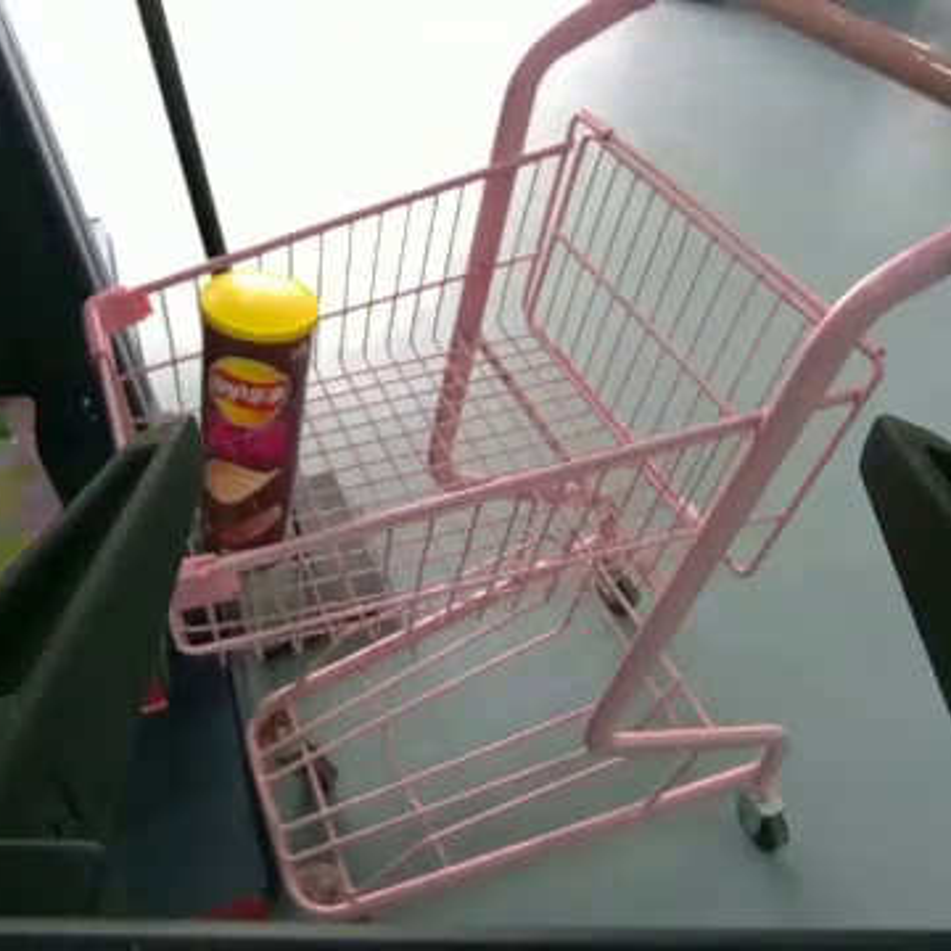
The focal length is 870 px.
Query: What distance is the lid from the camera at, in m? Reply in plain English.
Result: The z-distance from the camera to the lid is 0.505 m.
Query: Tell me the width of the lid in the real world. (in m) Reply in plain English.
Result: The lid is roughly 0.066 m across.
